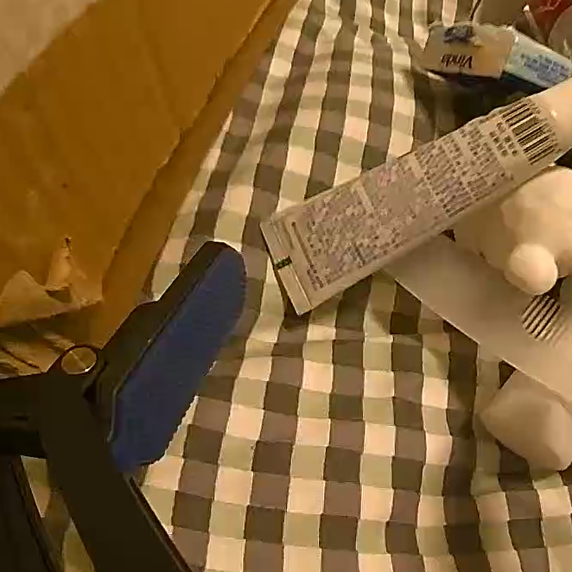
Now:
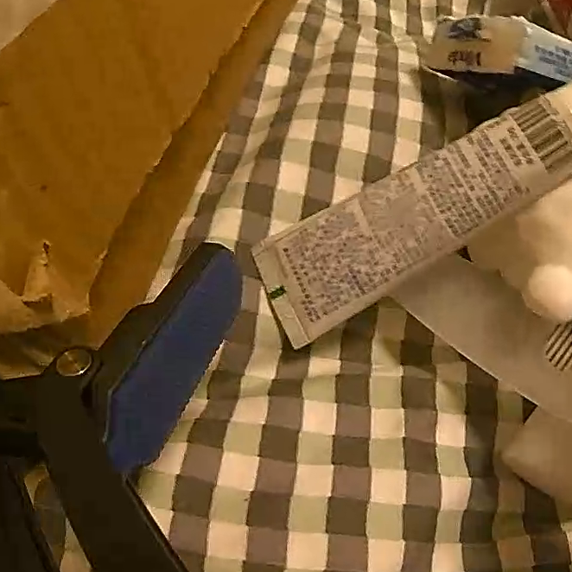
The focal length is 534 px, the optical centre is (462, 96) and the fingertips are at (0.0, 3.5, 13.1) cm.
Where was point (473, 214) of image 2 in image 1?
[464, 197]
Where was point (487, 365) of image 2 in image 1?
[471, 333]
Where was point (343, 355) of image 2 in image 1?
[338, 323]
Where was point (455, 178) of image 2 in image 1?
[449, 164]
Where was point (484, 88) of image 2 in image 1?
[473, 89]
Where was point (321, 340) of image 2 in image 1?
[320, 308]
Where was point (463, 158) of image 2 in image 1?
[456, 147]
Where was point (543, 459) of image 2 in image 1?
[517, 421]
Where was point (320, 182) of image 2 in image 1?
[324, 166]
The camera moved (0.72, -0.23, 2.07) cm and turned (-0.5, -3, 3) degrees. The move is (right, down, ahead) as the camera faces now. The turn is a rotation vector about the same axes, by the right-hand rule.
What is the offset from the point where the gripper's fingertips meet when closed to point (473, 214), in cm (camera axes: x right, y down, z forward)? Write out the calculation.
Match in image 1: (464, 197)
Lens distortion: small
Without the rotation = (464, 197) rotated by (0.5, 3, -3) degrees = (497, 191)
Parallax in x = 497 - 473 = 24 px
Pixels from centre = 497 - 462 = 35 px
Depth = (focal length × move right - pixels from centre × move ahead) / parallax = (534 × 0.72 - 35 × 2.07) / 24 = (384.48 - 72.45) / 24 = 312.03 / 24 = 13.0 cm
Right of the camera = (x - centre x) × depth / focal length = (473 - 462) × 13.0 / 534 = 0.3 cm
Down from the camera = (y - centre y) × depth / focal length = (214 - 96) × 13.0 / 534 = 2.9 cm
From the fingertips = (right, down, depth) - fingertips = (0.3, 2.9, 13.0) - (0.0, 3.5, 13.1) = (0.3, -0.6, -0.1) cm
Between the fingers? yes
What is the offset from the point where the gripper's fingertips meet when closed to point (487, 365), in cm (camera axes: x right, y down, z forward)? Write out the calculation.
Match in image 1: (471, 333)
Lens distortion: too large to triangulate
Estimated depth ≈ 13.9 cm
Right of the camera ≈ 0.7 cm
Down from the camera ≈ 7.7 cm
From the fingertips = (right, down, depth) - fingertips = (0.7, 7.7, 13.9) - (0.0, 3.5, 13.1) = (0.7, 4.2, 0.8) cm
Between the fingers? no
